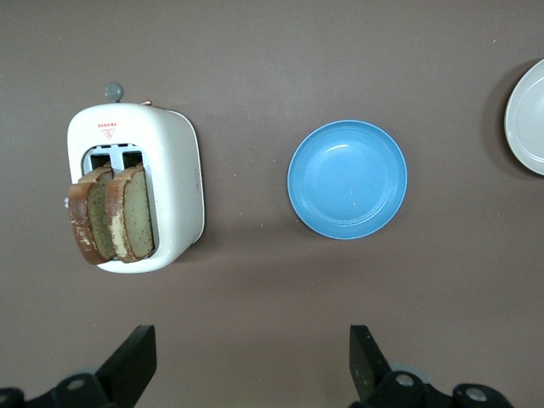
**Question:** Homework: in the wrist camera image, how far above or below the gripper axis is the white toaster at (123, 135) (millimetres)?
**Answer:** 130 up

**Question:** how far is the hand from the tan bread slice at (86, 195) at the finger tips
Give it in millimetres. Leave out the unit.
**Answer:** 285

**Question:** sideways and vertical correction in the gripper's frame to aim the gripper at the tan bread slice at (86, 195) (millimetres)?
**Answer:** 196 left and 59 up

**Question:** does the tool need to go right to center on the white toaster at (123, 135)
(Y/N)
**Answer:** N

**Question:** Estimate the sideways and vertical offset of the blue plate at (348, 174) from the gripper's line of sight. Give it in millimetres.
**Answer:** 136 right and 83 up

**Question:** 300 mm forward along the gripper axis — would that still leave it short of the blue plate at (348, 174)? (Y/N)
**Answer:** Y

